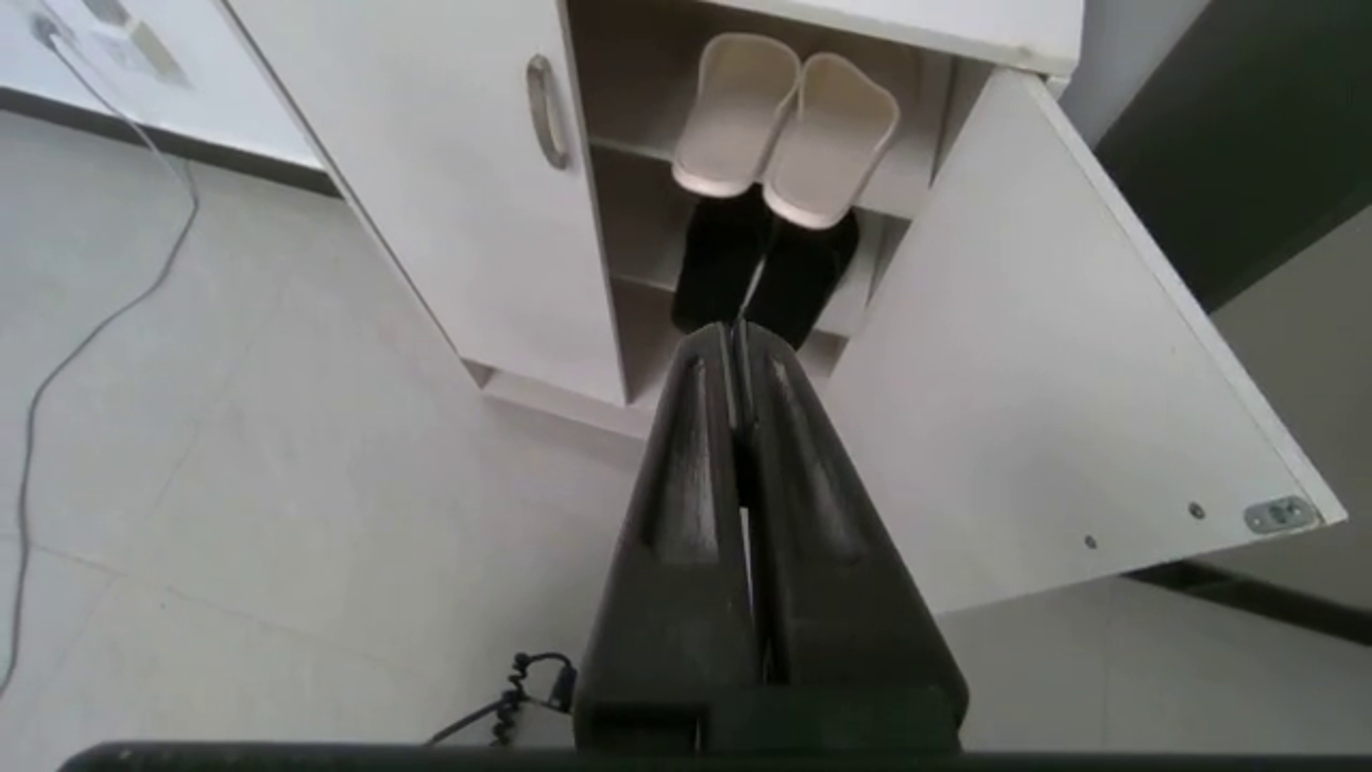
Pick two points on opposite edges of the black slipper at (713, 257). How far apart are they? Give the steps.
Actual size ≈ 8.7 cm
Endpoints: (685, 252), (755, 266)
Apparent size = √((755 - 685)² + (266 - 252)²) = 71 px
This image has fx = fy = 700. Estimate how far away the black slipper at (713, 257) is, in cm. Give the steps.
Depth = focal length × actual size / apparent size = 700 × 8.7 / 71 = 85.8 cm
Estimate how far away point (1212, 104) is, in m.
0.556
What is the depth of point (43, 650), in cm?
109.7
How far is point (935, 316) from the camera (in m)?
0.554
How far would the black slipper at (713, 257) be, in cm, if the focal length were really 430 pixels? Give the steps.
Depth = focal length × actual size / apparent size = 430 × 8.7 / 71 = 52.7 cm
